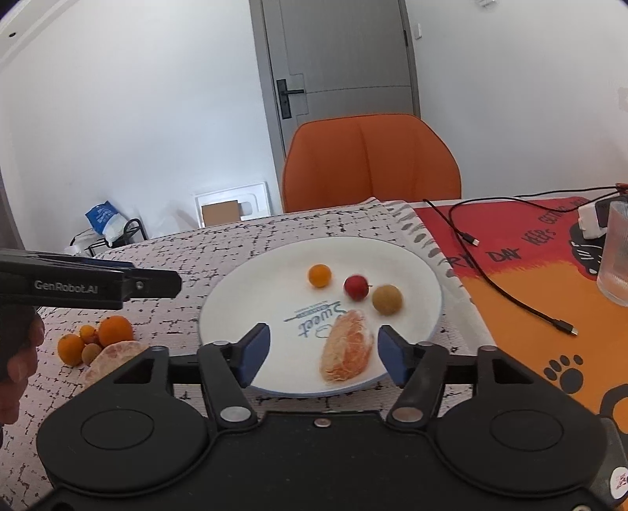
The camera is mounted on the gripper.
* **point (212, 199)/point (493, 157) farther from lens:** Point (212, 199)
* **depth at point (486, 223):** 0.41 m
* **viewer distance to point (273, 328):** 0.26 m
* **point (171, 203) observed depth:** 1.72 m
* **distance from point (486, 223) to point (273, 328):** 0.36 m
* **sensor-to-point (285, 89) distance:** 1.44 m
* **d(point (171, 203), point (212, 199)):** 0.31 m
